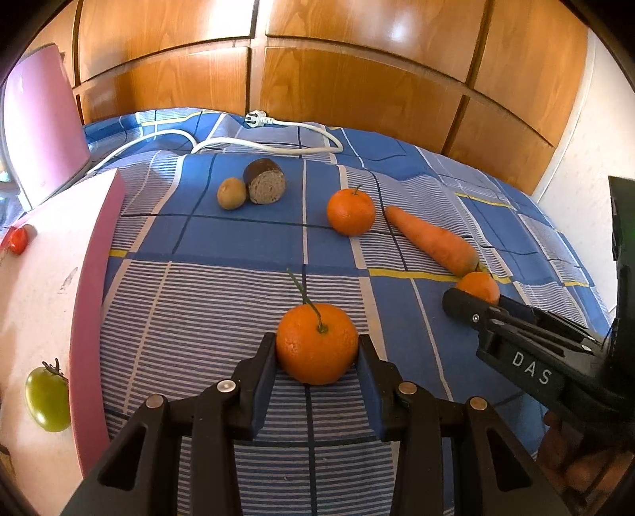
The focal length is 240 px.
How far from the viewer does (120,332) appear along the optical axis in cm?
10.5

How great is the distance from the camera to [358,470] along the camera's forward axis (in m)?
0.084

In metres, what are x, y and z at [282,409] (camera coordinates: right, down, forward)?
(-0.015, 0.061, 0.101)

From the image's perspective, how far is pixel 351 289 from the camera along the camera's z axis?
15.6cm

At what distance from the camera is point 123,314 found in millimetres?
113

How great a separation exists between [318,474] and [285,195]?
8.23 inches

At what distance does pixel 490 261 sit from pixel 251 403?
24.6 centimetres

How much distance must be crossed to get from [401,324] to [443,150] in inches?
17.46

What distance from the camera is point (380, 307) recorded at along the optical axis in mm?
150

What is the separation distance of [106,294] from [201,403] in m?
0.115

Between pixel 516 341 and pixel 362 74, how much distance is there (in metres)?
0.421

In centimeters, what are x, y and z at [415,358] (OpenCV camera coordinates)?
(5.8, 4.7, 12.8)

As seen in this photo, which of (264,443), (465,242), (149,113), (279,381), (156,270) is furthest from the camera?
(149,113)

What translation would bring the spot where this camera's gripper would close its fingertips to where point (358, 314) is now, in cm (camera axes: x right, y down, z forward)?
(2.6, -1.2, 1.4)

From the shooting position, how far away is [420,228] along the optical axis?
18.9cm

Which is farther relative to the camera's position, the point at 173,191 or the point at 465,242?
the point at 173,191

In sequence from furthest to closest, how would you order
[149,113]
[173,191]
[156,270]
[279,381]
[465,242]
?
1. [149,113]
2. [173,191]
3. [465,242]
4. [156,270]
5. [279,381]

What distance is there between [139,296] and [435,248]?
0.217 m

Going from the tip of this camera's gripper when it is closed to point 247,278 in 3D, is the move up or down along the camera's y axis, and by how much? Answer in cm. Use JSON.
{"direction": "up", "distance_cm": 3.4}

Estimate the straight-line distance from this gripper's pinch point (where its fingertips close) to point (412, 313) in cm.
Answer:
6.7

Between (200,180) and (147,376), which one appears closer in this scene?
(147,376)

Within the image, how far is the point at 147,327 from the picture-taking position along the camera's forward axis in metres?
0.112

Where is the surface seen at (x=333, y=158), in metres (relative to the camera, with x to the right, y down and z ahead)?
(0.022, -0.145, 0.275)

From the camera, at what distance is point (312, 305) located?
112 millimetres

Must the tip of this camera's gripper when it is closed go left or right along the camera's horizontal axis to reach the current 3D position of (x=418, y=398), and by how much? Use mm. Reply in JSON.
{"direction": "right", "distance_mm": 35}

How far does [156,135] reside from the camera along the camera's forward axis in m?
0.276
